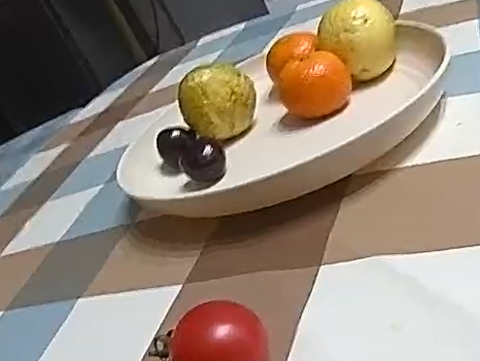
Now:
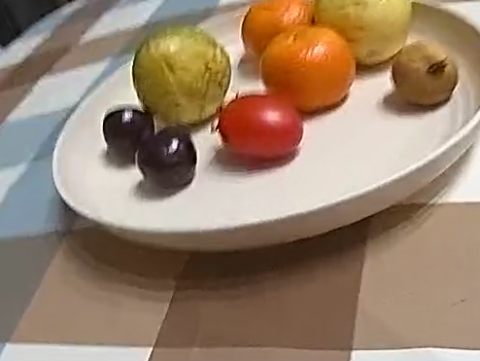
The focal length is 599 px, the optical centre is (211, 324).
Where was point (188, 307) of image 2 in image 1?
[212, 256]
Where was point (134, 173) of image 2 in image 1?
[182, 177]
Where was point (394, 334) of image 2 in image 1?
[352, 251]
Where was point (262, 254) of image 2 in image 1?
[268, 217]
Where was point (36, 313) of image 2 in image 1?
[102, 278]
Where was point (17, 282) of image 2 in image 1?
[90, 260]
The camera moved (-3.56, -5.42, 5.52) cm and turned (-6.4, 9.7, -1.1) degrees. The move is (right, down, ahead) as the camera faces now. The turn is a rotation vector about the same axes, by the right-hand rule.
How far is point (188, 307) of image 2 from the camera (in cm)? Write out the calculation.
Same point in image 1: (212, 256)
Lens distortion: small
With the camera's turn undone = (212, 256) rotated by (6.4, -9.7, 1.1) degrees = (111, 184)
Shift in y = 184 − 307 = -123 px
Pixels from centre = 184 − 324 = -140 px
Depth = (focal length × move down − pixels from centre × move ahead) ÷ shift = (599 × (-5.42) − (-140) × 5.52) ÷ (-123) = (-3246.58 − (-772.8)) ÷ (-123) = -2473.78 ÷ (-123) = 20.1 cm
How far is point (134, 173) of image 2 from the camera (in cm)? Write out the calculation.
Same point in image 1: (182, 177)
Lens distortion: small
With the camera's turn undone = (182, 177) rotated by (6.4, -9.7, 1.1) degrees = (79, 98)
Shift in y = 98 − 173 = -75 px
Pixels from centre = 98 − 324 = -226 px
Depth = (focal length × move down − pixels from centre × move ahead) ÷ shift = (599 × (-5.42) − (-226) × 5.52) ÷ (-75) = (-3246.58 − (-1247.52)) ÷ (-75) = -1999.06 ÷ (-75) = 26.7 cm
